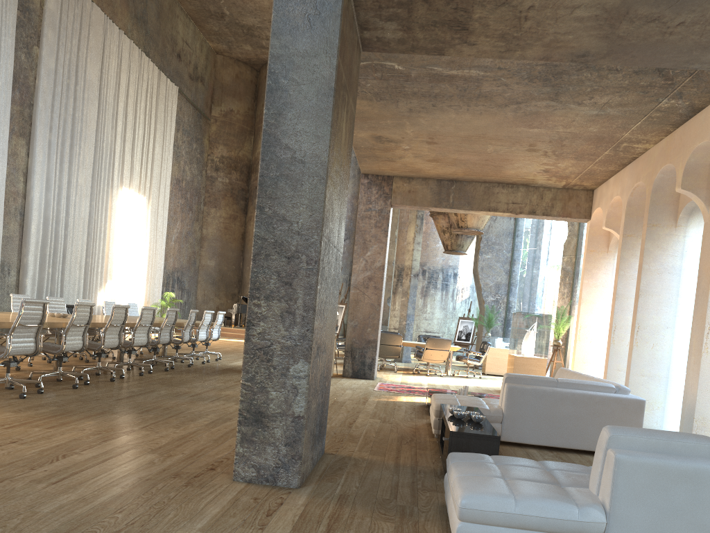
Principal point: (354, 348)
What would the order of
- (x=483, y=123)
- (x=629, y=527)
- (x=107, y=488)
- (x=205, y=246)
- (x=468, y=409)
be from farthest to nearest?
(x=205, y=246), (x=483, y=123), (x=468, y=409), (x=107, y=488), (x=629, y=527)

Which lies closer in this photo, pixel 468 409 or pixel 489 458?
pixel 489 458

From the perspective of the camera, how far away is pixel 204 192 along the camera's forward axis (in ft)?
84.1

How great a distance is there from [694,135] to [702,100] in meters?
0.51

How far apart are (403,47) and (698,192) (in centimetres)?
455

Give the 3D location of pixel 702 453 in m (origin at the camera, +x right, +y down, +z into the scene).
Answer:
(1.65, 0.50, 2.89)

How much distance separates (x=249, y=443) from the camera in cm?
396

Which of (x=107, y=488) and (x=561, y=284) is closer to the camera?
(x=107, y=488)

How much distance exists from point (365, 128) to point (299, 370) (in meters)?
5.85

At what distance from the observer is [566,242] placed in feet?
50.7

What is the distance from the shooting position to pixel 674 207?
824 cm

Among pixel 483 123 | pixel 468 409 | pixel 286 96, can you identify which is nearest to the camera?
pixel 286 96

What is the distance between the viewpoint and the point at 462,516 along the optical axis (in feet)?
9.45

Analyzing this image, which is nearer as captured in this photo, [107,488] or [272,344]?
[107,488]

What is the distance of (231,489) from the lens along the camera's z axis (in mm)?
3781

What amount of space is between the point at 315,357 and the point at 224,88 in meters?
24.8

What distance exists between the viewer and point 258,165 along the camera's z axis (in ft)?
85.3

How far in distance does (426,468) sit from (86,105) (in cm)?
1537

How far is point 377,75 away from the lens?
6.82 meters

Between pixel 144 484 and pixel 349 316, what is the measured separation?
809cm

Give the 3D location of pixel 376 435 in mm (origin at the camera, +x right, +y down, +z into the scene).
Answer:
(209, 854, 6022)

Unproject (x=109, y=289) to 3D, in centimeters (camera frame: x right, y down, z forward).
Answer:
(-730, -178, 1810)

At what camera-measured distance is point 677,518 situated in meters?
2.80
